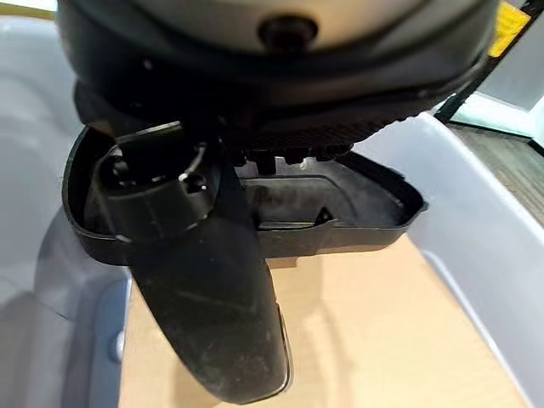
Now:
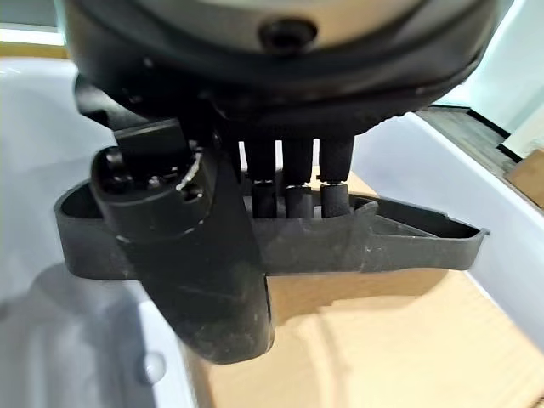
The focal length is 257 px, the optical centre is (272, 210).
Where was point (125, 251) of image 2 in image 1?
on the gripper
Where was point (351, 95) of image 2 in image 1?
on the gripper
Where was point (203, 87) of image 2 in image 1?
on the gripper
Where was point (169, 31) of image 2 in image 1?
on the gripper
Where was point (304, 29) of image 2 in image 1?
on the gripper
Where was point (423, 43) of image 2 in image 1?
on the gripper
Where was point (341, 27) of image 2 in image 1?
on the gripper
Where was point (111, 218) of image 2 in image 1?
on the gripper
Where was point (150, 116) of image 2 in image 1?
on the gripper
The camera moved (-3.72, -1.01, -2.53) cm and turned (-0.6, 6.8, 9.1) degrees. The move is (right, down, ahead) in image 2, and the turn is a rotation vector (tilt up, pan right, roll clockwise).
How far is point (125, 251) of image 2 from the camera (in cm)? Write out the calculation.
Same point in image 1: it moves with the camera, so can't triangulate
Depth ≈ 6.5 cm
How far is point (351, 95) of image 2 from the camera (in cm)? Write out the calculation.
Same point in image 1: it moves with the camera, so can't triangulate
Depth ≈ 5.5 cm
